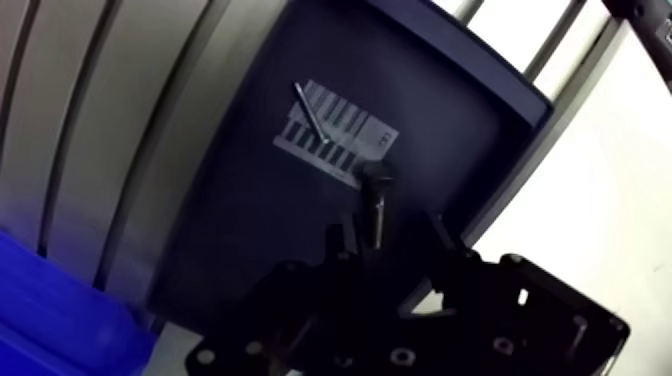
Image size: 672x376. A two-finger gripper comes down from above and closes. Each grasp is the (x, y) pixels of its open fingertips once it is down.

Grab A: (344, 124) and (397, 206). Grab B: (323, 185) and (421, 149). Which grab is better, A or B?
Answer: B

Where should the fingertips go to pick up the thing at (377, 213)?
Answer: [[371, 143], [374, 260]]

